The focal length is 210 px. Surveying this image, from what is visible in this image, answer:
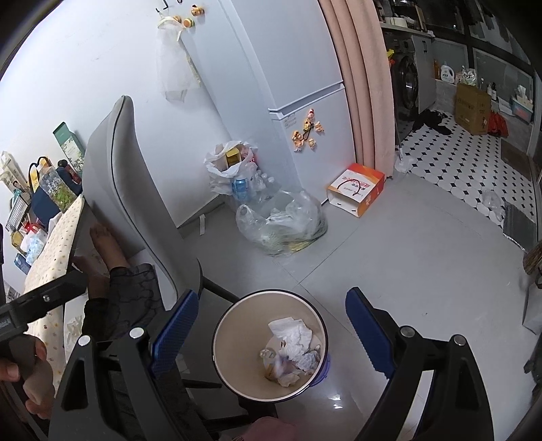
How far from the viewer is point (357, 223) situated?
37.74 inches

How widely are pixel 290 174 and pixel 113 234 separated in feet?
2.555

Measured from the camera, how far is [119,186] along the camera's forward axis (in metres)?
0.293

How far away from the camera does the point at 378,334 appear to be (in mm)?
70

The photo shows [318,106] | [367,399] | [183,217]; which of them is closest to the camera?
[367,399]

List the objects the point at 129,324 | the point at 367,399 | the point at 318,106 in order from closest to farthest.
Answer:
the point at 129,324
the point at 367,399
the point at 318,106

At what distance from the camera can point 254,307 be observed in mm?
463

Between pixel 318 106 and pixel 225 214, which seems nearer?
pixel 318 106

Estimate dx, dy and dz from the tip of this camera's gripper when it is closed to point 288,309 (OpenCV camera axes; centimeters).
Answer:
(4.0, 14.8, 34.8)

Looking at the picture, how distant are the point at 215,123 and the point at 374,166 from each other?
934 millimetres

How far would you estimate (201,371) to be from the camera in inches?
28.62

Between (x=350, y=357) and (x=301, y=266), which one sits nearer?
(x=350, y=357)

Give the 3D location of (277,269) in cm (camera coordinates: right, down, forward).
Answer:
(2.9, 16.7, 94.7)

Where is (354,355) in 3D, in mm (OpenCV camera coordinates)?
(303, 442, 613)

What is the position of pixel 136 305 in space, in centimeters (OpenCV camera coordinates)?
(-32.8, 17.7, 40.7)

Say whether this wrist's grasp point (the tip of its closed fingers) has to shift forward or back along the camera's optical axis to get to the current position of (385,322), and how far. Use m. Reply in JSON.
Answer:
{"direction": "back", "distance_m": 0.055}

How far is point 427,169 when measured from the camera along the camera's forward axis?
100.3 cm

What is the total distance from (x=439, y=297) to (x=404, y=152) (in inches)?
40.41

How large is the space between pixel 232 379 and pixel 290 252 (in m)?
0.679

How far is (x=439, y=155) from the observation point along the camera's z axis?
1.039 m

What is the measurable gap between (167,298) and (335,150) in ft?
3.088

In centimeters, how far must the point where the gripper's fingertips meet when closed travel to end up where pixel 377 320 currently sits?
6.9

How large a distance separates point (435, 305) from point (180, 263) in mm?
900

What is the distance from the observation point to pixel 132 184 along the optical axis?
1.043ft

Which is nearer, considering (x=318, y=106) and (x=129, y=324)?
(x=129, y=324)

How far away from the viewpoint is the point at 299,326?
0.529 meters

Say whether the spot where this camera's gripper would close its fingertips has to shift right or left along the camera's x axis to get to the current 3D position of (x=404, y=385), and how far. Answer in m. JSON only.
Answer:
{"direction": "right", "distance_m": 0.041}
